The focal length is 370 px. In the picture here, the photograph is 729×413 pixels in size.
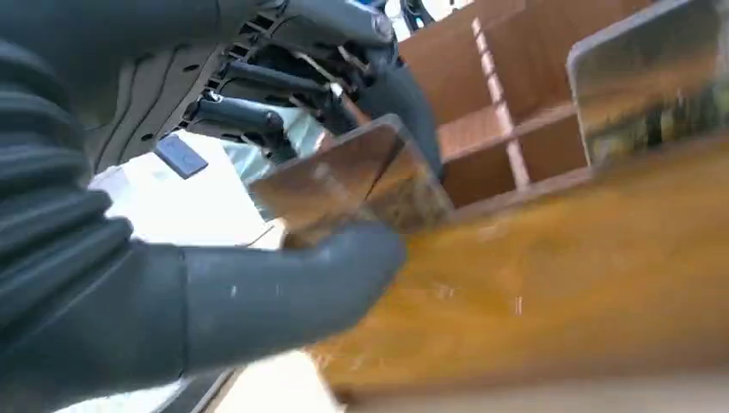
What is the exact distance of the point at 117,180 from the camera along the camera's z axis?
548 mm

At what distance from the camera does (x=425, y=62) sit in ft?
0.958

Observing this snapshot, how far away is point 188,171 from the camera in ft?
1.839

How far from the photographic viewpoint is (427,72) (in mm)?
295

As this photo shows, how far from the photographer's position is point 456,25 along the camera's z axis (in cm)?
27.5

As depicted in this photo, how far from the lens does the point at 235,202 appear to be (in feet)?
2.345

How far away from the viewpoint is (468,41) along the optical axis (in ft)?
0.914

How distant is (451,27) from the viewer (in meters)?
0.277

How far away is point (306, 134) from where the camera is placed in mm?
1047
